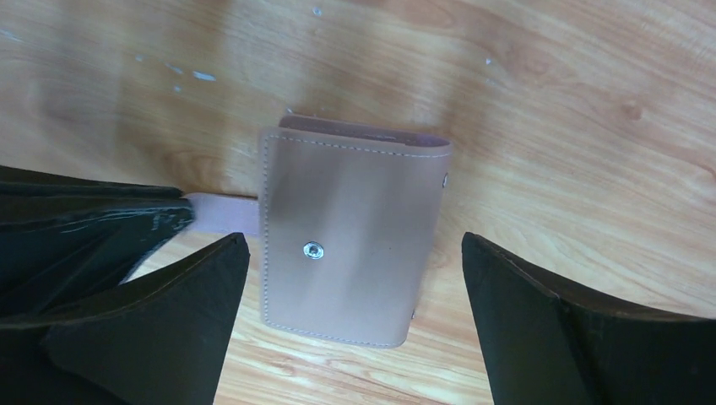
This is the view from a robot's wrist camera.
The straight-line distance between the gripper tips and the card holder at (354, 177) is 2.8 cm.
